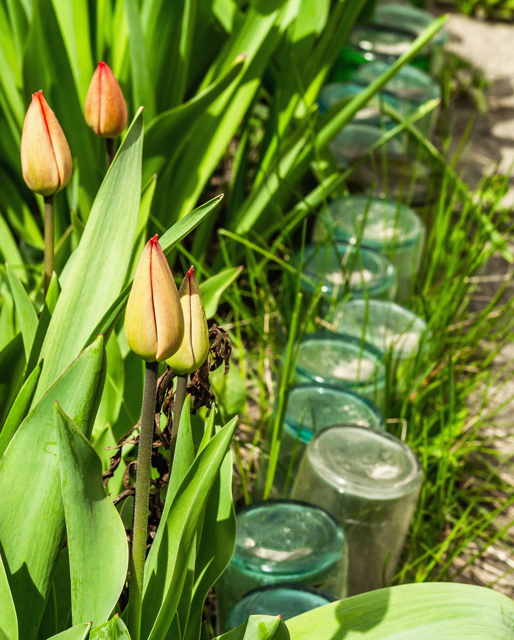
Input: How much is the width of the upturned glass jar located at [363, 495]? I need it in cm. Digits only.
Output: 9.2
Input: Please compare the broad green leaf located at [97, 260] and the blue-green glass jar located at [284, 552] and say which is nearer to the camera.
Output: broad green leaf
Input: what depth is the upturned glass jar located at [363, 495] at
I need it in cm. Digits only.
Output: 82.8
Input: How far is the broad green leaf located at [97, 260] away from the blue-green glass jar located at [284, 552]? I need it in cm. Digits only.
Output: 24.5
